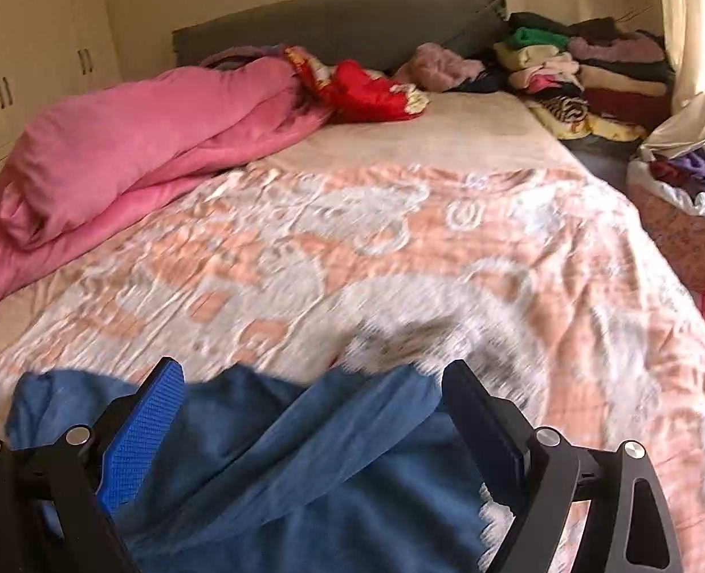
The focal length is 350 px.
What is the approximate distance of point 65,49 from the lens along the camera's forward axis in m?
1.404

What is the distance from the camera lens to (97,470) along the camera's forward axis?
0.191 ft

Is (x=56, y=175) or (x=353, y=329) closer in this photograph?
(x=353, y=329)

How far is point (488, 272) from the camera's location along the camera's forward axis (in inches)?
15.87

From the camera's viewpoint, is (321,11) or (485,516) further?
(321,11)

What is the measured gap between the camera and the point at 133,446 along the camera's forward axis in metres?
0.072

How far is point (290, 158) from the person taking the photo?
0.814 metres

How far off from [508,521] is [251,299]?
13.59 inches

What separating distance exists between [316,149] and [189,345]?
0.652 m

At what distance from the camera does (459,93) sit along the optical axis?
52.83 inches

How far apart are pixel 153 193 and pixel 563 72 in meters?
1.661

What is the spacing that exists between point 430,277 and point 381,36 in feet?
5.896

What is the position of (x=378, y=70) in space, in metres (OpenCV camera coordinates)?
(0.170, -1.170, 1.656)

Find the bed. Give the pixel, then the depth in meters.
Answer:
(373, 248), 0.457 meters

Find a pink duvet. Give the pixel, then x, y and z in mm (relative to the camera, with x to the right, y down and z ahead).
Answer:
[133, 145], at (-382, -249, 494)

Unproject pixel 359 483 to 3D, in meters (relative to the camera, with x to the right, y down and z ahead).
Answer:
(0.008, 0.141, 0.224)

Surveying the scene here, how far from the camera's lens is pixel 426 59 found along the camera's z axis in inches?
54.05

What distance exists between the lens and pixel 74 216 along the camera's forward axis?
17.59 inches

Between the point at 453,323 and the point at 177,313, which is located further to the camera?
the point at 177,313
